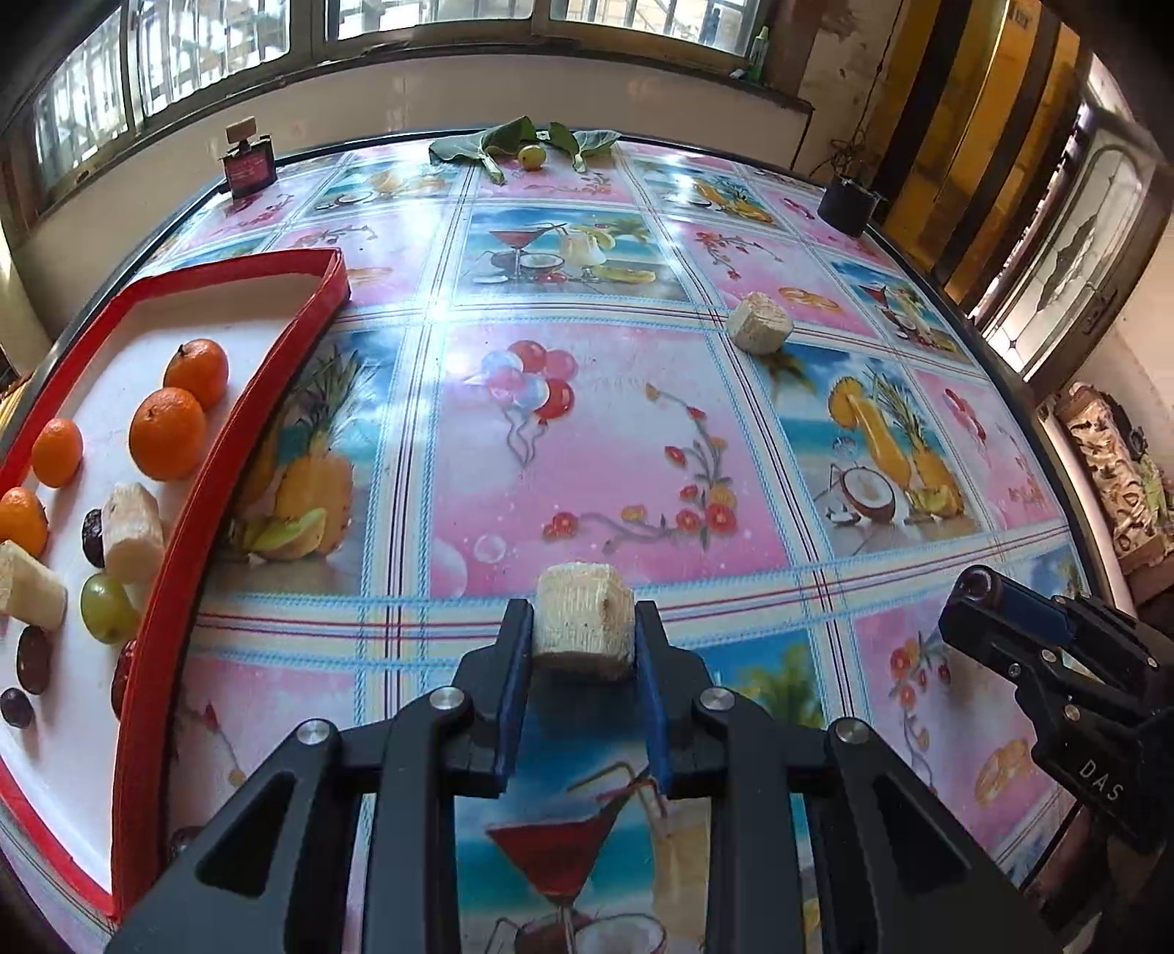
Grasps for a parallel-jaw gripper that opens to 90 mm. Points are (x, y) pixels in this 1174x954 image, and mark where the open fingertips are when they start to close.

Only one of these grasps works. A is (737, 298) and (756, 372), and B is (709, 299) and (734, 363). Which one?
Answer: A

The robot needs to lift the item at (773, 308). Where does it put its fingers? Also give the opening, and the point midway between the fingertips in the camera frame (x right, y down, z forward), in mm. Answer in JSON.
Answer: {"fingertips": [[708, 309], [801, 358]], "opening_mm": 52, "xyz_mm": [85, -81, 202]}

